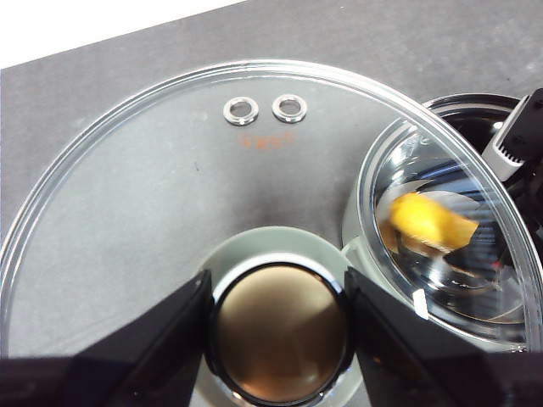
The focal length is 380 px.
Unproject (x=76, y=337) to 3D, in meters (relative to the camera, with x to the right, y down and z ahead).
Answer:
(-0.243, 0.162, 0.468)

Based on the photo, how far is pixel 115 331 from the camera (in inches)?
3.50

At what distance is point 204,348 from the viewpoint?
11.4 cm

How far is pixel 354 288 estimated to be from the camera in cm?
11.3

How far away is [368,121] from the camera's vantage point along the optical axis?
21.44 inches

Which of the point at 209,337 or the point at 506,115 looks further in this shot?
the point at 506,115

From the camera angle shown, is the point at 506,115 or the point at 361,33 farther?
the point at 361,33

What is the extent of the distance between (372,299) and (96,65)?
26.59 inches

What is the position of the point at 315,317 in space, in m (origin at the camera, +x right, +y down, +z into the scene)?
(0.010, 0.031, 0.106)

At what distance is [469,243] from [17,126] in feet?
2.158

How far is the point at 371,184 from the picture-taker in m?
0.367

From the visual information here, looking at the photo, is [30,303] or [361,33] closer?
[30,303]

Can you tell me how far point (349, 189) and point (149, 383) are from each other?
0.451m

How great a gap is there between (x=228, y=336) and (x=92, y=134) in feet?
0.389

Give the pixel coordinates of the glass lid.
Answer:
[170, 195]

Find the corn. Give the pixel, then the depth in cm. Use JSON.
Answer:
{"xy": [428, 222], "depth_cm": 39.1}

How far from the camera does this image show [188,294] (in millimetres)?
108

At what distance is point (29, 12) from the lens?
1.851 feet

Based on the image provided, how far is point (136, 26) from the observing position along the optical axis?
64.5 centimetres
